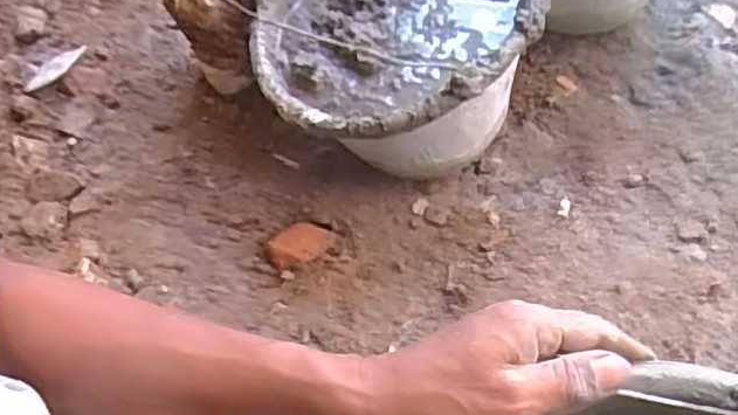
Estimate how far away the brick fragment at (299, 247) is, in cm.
64.5
